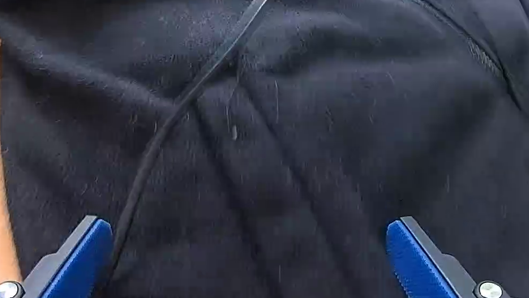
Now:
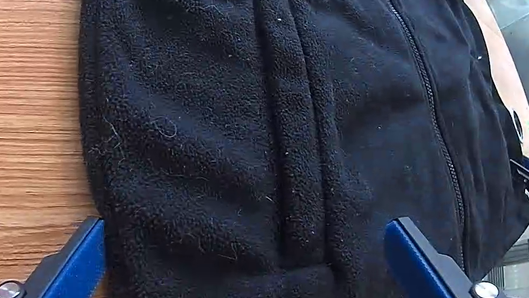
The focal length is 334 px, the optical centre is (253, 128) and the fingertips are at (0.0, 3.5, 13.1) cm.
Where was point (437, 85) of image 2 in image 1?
[501, 54]
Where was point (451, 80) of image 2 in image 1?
[512, 36]
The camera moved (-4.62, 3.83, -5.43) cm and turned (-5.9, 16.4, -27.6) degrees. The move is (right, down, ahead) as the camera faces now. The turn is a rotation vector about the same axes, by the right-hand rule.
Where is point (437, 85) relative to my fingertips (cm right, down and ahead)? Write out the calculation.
Match in image 1: (501, 54)
Lens distortion: too large to triangulate
Depth: about 25.4 cm
Right of the camera: about 15.8 cm
Down from the camera: about -3.7 cm
Offset = (right, down, depth) - fingertips = (15.8, -3.7, 25.4) - (0.0, 3.5, 13.1) = (15.8, -7.2, 12.3) cm
Is that point where the fingertips would close? no
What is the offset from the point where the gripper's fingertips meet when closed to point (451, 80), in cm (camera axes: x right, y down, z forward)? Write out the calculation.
Match in image 1: (512, 36)
Lens distortion: too large to triangulate
Depth: about 27.2 cm
Right of the camera: about 18.6 cm
Down from the camera: about -4.5 cm
Offset = (right, down, depth) - fingertips = (18.6, -4.5, 27.2) - (0.0, 3.5, 13.1) = (18.6, -8.0, 14.1) cm
Is that point where the fingertips would close? no
